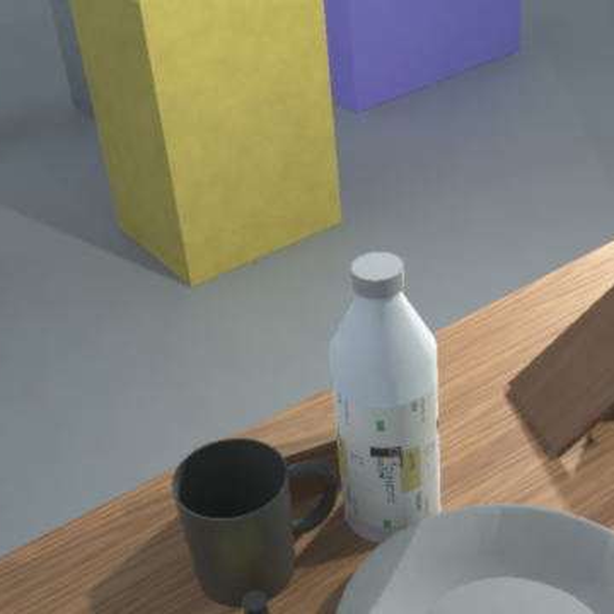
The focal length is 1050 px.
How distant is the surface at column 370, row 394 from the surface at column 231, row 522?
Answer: 11 centimetres.
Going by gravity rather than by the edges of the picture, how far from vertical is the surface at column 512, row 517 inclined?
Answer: 63 degrees.
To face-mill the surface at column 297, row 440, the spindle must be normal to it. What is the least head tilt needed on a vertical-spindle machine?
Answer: 1 degree.
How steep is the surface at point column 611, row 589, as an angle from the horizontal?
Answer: 25 degrees.
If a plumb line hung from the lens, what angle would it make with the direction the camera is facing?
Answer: 56 degrees.
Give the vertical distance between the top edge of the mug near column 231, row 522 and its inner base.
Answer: 7 centimetres.
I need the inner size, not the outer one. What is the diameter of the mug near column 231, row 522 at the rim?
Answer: 7 centimetres.
